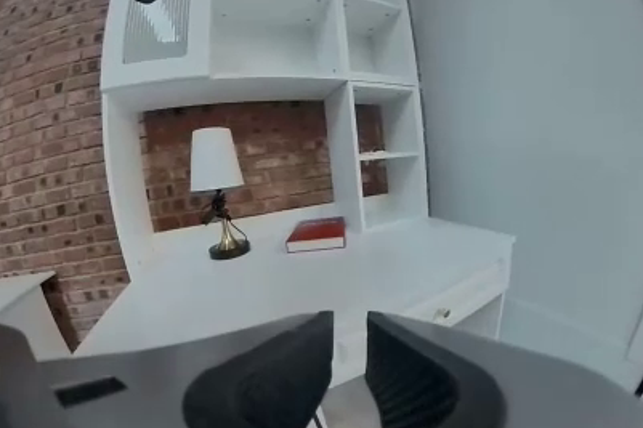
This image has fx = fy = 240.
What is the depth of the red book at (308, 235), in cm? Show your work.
Actual size ~ 16.7 cm
Endpoints: (289, 238), (343, 232)
Size in the image = sqrt((343 - 289)**2 + (238 - 232)**2) = 54 px
Depth = focal length * actual size / size in the image = 240 * 16.7 / 54 = 74.2 cm
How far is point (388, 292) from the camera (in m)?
0.43
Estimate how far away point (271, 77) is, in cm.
64.3
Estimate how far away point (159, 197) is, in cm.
77.2
